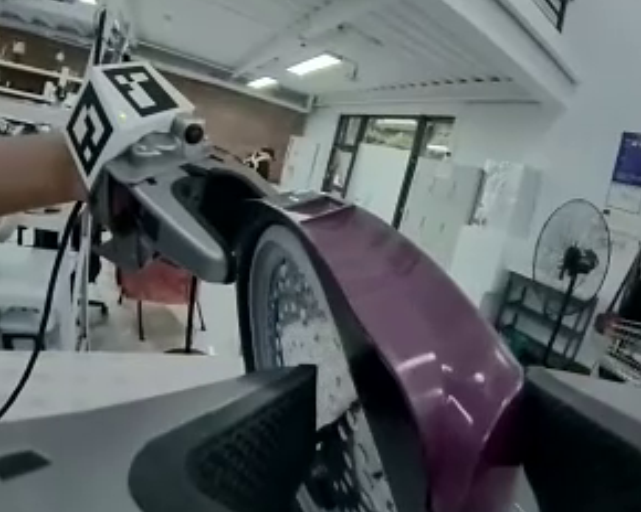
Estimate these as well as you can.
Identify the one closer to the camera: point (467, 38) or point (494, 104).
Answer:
point (467, 38)
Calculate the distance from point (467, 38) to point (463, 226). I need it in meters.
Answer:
1.7 m
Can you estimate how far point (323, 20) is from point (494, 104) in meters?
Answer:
2.1 m
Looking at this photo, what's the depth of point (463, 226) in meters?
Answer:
2.9 m
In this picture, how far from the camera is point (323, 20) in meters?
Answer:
2.6 m
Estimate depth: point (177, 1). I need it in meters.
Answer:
3.2 m
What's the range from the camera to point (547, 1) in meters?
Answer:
2.1 m
